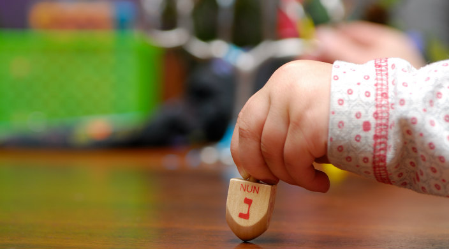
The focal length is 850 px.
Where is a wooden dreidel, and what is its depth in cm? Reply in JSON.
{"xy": [249, 207], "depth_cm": 39.1}
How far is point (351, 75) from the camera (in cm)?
37.7
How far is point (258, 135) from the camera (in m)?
0.392
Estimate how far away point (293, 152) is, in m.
0.378
